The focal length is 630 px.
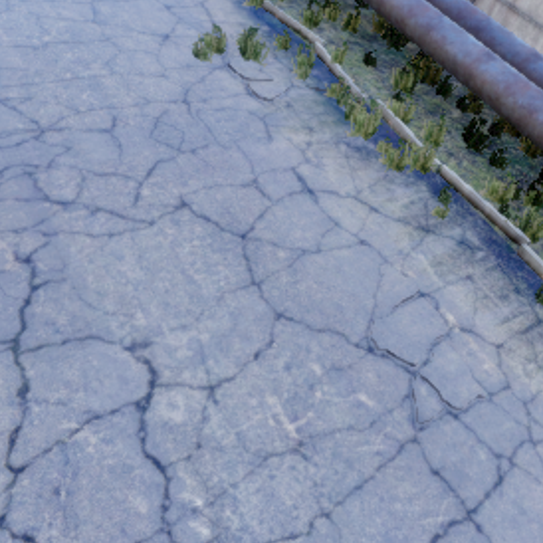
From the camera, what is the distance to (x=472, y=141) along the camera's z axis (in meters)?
8.26

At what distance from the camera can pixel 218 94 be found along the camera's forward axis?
8031 mm

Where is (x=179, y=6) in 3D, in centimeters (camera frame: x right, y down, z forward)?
(-136, -400, 943)

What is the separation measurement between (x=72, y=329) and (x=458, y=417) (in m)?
3.19

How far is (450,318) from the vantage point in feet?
20.2

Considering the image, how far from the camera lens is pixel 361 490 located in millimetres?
4844

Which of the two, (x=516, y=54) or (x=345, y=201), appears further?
(x=516, y=54)

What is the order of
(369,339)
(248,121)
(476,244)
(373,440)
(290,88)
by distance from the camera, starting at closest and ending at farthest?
1. (373,440)
2. (369,339)
3. (476,244)
4. (248,121)
5. (290,88)

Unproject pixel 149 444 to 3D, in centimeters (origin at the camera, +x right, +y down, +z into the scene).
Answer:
(-79, 115, 483)

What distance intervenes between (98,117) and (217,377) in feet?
11.5

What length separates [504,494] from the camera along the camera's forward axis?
5.00 metres

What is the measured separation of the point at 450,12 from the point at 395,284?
5032 millimetres

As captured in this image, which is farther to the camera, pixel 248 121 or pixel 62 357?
pixel 248 121

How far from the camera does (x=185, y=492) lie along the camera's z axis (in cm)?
465

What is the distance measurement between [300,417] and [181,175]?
9.66 ft

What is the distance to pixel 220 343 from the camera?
216 inches

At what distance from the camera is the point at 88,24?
851cm

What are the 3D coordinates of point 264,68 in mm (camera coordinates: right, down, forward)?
(-78, -2860, 8694)

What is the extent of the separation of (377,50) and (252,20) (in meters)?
2.06

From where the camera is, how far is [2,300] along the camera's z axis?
5423mm

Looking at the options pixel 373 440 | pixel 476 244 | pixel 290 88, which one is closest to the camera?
pixel 373 440

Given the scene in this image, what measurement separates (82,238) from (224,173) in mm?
1698
